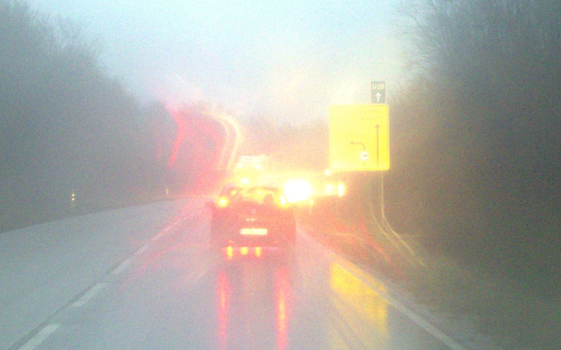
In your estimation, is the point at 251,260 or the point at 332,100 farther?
the point at 332,100

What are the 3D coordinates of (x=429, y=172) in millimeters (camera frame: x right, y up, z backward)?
(5715, 100, -57591)

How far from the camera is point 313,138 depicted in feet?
190

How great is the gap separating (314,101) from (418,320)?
9.25m

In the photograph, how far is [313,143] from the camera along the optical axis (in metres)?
57.8

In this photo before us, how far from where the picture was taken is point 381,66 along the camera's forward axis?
189ft

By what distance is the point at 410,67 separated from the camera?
5760cm

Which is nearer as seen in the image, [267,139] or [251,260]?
[251,260]

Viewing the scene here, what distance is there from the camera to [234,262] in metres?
28.0

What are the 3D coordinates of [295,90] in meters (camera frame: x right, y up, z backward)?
(0.59, 3.24, -57.78)

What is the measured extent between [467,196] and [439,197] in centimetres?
104

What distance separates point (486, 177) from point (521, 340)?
43579mm

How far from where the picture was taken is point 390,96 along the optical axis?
57727 millimetres

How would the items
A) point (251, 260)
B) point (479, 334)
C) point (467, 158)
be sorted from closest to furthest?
point (479, 334) < point (251, 260) < point (467, 158)

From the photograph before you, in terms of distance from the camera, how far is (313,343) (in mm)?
57519

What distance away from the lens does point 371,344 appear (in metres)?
57.5

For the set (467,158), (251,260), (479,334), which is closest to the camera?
(479,334)

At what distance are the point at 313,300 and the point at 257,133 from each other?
675 centimetres

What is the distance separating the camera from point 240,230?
2811 centimetres

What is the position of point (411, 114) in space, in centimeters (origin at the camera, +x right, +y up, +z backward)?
(498, 229, -5756)

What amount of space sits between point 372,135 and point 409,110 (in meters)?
1.73

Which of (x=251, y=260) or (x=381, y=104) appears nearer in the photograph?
(x=251, y=260)

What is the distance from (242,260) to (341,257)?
29812 millimetres
